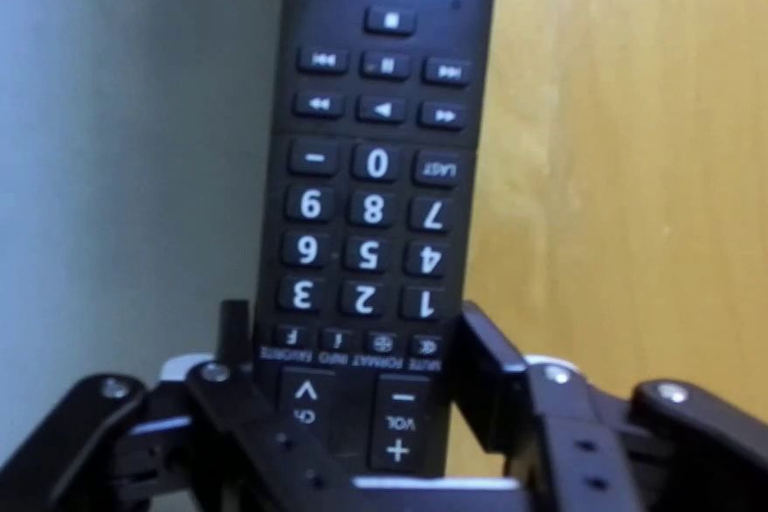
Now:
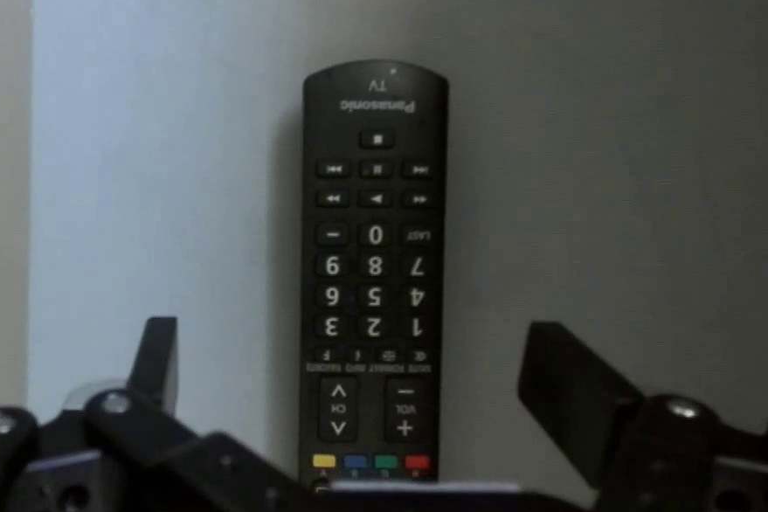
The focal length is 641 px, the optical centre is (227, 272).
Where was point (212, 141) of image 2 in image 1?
[44, 209]
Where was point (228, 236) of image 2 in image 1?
[57, 263]
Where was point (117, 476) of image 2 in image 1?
on the gripper
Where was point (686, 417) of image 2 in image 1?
on the gripper
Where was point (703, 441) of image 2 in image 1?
on the gripper
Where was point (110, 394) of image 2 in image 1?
on the gripper
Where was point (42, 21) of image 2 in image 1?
out of view
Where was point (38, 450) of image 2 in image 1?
on the gripper
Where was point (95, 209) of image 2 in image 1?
out of view
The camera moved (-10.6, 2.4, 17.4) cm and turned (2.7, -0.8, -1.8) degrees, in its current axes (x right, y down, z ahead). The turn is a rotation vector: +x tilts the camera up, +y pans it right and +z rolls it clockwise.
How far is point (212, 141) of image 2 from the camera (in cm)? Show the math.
Same point in image 1: (44, 209)
Lens distortion: small
Without the rotation = (44, 209) rotated by (-2.7, 0.8, 1.8) degrees = (56, 234)
Parallax in x = 56 - 212 = -156 px
Pixels from centre = 56 - 227 = -171 px
Depth = (focal length × move right - pixels from centre × move ahead) / parallax = (641 × (-10.6) - (-171) × 17.4) / (-156) = (-6794.6 - (-2975.4)) / (-156) = -3819.2 / (-156) = 24.5 cm
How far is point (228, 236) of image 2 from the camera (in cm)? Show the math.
Same point in image 1: (57, 263)
Lens distortion: small
Without the rotation = (57, 263) rotated by (-2.7, 0.8, 1.8) degrees = (66, 288)
Parallax in x = 66 - 228 = -162 px
Pixels from centre = 66 - 227 = -161 px
Depth = (focal length × move right - pixels from centre × move ahead) / parallax = (641 × (-10.6) - (-161) × 17.4) / (-162) = (-6794.6 - (-2801.4)) / (-162) = -3993.2 / (-162) = 24.6 cm
